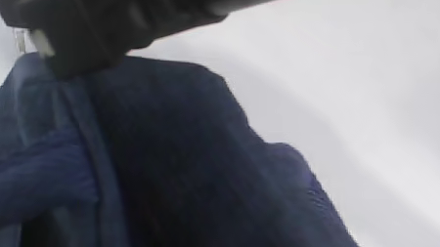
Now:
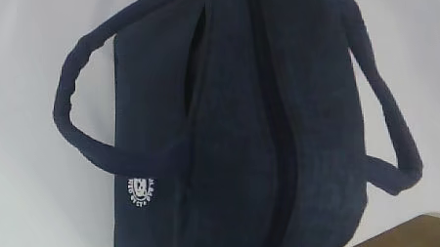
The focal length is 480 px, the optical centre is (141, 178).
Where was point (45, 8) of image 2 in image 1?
out of view
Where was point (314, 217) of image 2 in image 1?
out of view
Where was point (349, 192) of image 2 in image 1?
out of view
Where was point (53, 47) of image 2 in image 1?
out of view
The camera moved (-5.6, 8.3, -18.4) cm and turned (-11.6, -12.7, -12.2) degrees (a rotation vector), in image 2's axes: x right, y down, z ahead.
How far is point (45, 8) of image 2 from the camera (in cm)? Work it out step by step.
Match in image 1: out of view, so can't triangulate
Estimated depth: about 45.6 cm
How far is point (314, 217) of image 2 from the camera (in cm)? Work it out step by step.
Match in image 1: out of view, so can't triangulate
Estimated depth: about 26.4 cm
